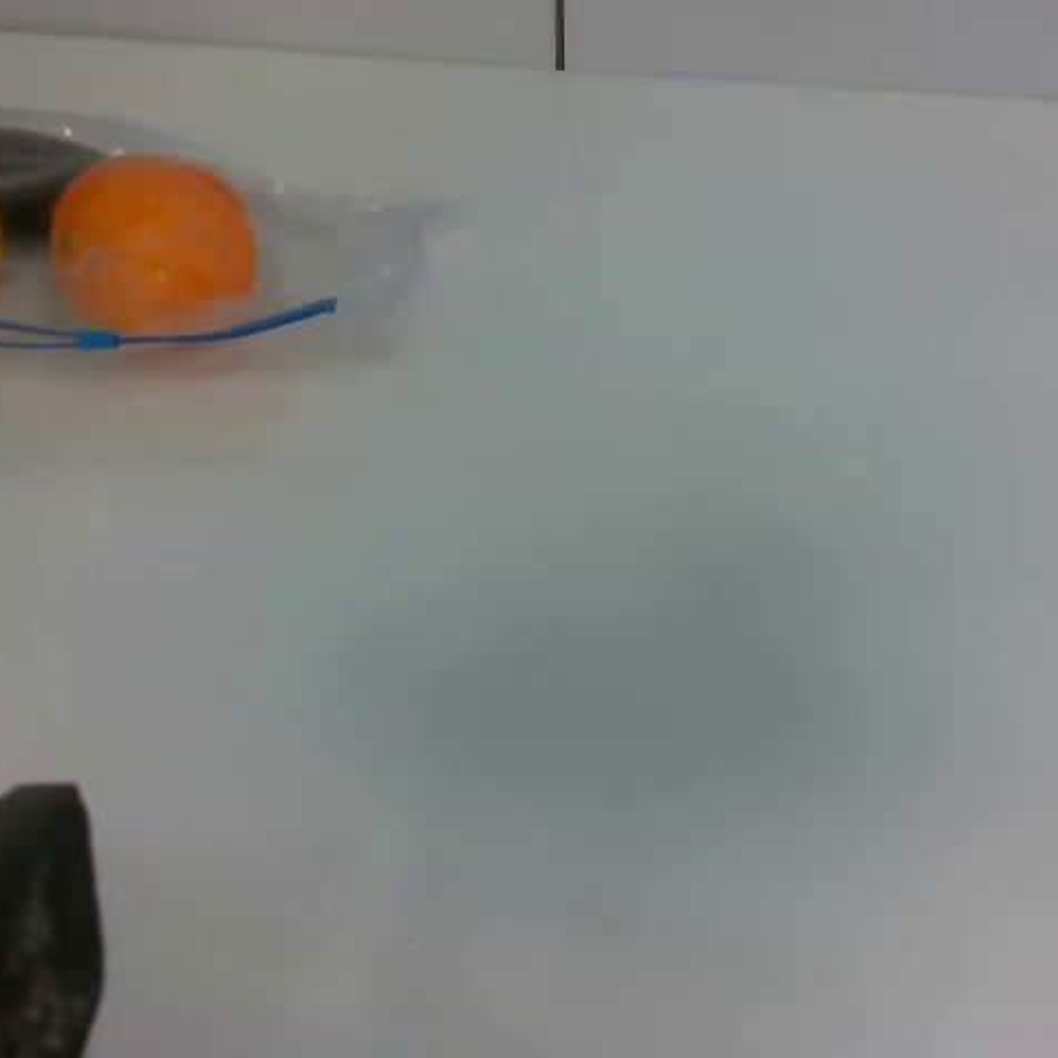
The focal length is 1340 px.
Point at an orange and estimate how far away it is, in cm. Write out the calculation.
Location: (155, 243)
Endpoints: (51, 244), (256, 244)
Size in pixels = 256 - 51 = 205 px
Real size ≈ 7.6 cm
Depth = focal length · real size / size in pixels = 1340 · 7.6 / 205 = 49.7 cm
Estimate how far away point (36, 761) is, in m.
0.43
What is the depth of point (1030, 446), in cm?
52.7
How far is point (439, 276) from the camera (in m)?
0.59
